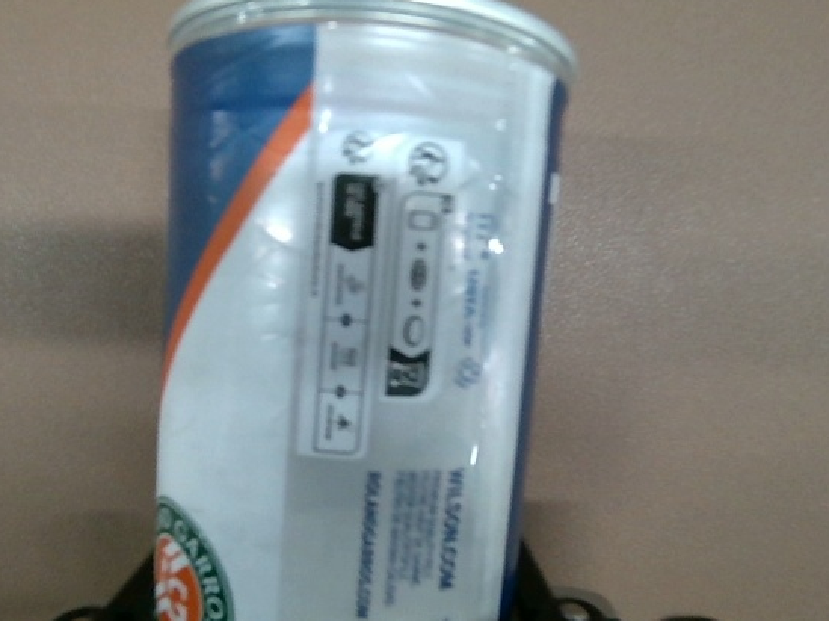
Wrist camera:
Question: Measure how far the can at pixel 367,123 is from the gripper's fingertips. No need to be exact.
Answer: 12cm.

